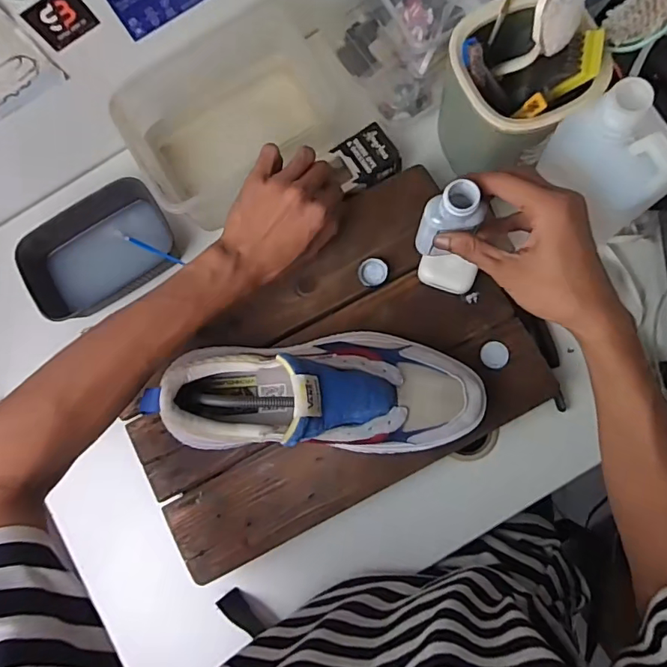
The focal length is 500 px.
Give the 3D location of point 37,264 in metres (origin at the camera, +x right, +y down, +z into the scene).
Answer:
(-0.335, -0.079, 0.562)

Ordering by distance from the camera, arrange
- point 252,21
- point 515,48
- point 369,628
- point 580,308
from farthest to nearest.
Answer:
point 252,21
point 515,48
point 369,628
point 580,308

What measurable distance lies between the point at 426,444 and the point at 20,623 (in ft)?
1.074

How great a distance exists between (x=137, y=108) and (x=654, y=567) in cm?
65.7

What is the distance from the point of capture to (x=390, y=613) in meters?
0.432

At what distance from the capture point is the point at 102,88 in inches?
20.38

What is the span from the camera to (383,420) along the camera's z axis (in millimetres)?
425

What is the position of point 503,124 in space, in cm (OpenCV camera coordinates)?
(14.4, -17.6, 41.8)

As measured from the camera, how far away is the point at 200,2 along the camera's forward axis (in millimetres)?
495

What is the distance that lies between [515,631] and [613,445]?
162mm

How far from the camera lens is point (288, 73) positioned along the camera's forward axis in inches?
22.14

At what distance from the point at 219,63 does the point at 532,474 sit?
1.851 ft

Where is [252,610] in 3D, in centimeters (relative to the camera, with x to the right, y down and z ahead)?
(-8.5, 29.2, 52.3)

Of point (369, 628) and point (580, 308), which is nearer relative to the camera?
point (580, 308)

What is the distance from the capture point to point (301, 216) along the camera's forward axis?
445 millimetres

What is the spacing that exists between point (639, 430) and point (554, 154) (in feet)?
0.777

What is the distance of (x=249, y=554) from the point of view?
0.505m

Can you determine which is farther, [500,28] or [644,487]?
[500,28]

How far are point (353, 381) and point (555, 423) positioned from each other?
10.03 inches

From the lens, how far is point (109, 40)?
0.479 metres

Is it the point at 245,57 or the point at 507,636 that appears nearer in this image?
the point at 507,636

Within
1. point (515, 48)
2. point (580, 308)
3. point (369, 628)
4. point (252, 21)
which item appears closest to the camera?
point (580, 308)

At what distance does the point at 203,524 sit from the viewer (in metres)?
0.507
